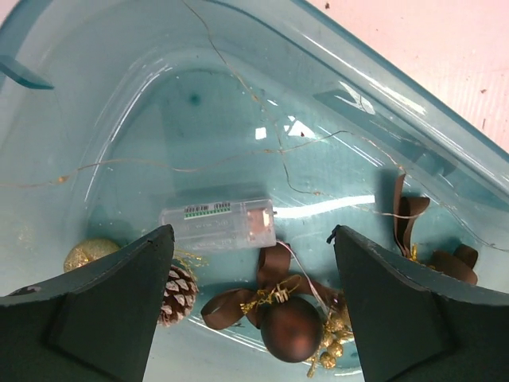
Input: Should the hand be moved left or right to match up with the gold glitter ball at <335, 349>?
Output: For the gold glitter ball at <335, 349>, it's right.
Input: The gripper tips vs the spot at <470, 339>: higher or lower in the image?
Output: The gripper tips are higher in the image.
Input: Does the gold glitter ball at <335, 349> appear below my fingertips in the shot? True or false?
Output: True.
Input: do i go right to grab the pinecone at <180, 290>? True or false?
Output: False.
